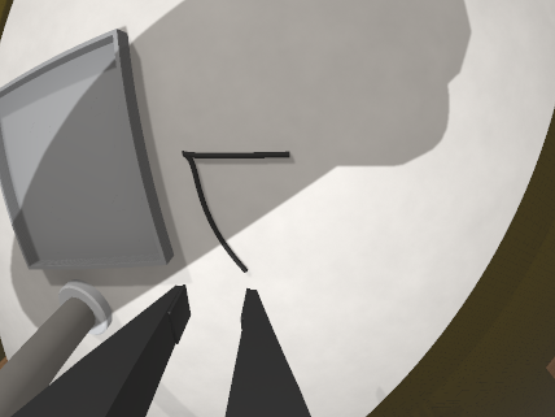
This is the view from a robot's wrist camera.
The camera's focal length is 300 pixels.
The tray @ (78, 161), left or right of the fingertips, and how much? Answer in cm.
21.8 cm left
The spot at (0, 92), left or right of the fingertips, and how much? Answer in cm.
35.2 cm left
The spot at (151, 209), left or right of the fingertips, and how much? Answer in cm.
11.1 cm left
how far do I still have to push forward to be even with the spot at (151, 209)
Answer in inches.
6.9 in
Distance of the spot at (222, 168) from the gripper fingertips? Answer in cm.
20.1 cm
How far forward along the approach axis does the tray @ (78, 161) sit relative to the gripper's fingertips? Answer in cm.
19.4 cm
